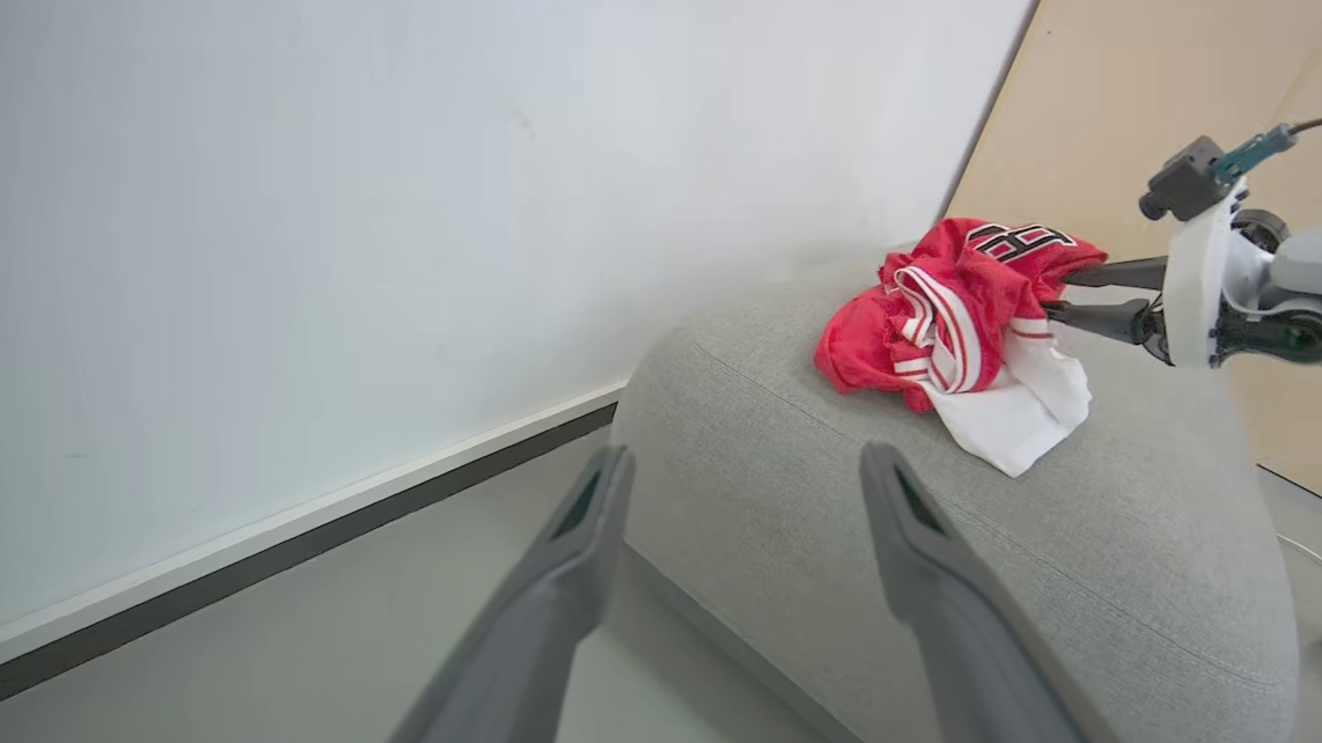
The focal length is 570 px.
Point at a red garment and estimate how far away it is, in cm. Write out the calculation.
Location: (919, 329)
Edges: (838, 388), (1064, 235)
Span in pixels = √((1064 - 838)² + (388 - 235)²) = 273 px
Actual span ≈ 20.6 cm
Depth = focal length × actual span / span in pixels = 570 × 20.6 / 273 = 43.0 cm
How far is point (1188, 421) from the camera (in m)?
0.502
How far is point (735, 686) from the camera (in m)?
0.584
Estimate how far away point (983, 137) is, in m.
1.451
